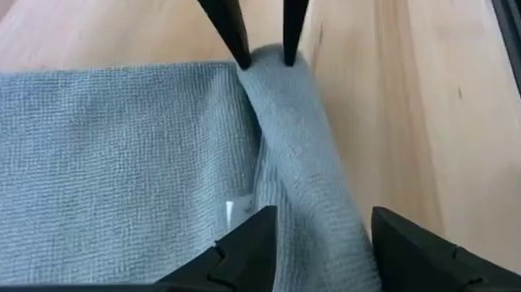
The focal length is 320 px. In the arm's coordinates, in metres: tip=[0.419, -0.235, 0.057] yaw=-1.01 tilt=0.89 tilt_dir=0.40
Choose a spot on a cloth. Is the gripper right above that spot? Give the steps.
Cloth: at (121, 147)
Spot straight below the gripper: (325, 219)
Gap right in the image ~ -0.086 m
Gap up in the image ~ 0.042 m
Image right, in the arm's axes = (cos(yaw), sin(yaw)) = (cos(-1.01), sin(-1.01)) = (0.532, -0.847)
Image up, in the arm's axes = (-sin(yaw), cos(yaw)) = (0.847, 0.532)
Move = gap right * image right + gap up * image up = -0.086 * (0.532, -0.847) + 0.042 * (0.847, 0.532) = (-0.010, 0.095) m
New position = tip + move = (0.419, -0.235) + (-0.010, 0.095) = (0.409, -0.140) m
Distance to move = sqrt((-0.010)**2 + 0.095**2) = 0.096 m
Lined up (within 0.02 m)? 0.096 >= 0.02, so no
